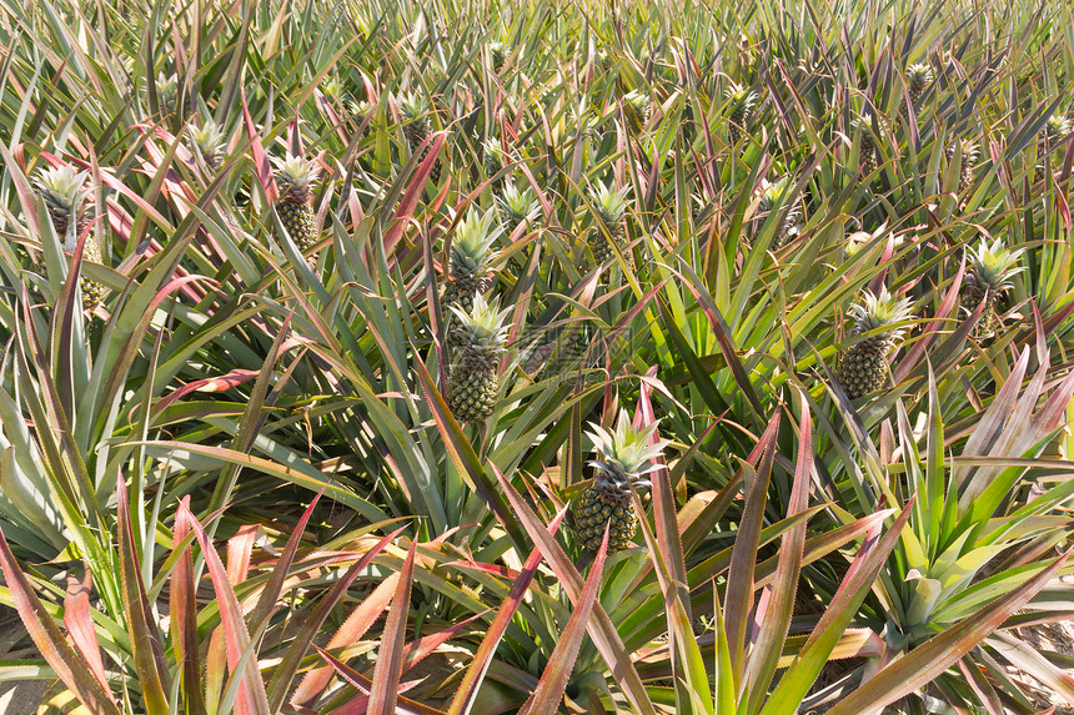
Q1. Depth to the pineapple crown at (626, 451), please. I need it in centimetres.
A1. about 135.6 cm

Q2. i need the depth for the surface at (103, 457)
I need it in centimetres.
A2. about 155.1 cm

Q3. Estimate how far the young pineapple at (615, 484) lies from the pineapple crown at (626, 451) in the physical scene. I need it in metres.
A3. about 0.067 m

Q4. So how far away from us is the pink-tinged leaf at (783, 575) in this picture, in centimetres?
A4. about 130.7 cm

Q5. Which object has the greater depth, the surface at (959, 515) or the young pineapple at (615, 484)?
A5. the surface at (959, 515)

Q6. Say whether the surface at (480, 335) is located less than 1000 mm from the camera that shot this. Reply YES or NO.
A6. NO

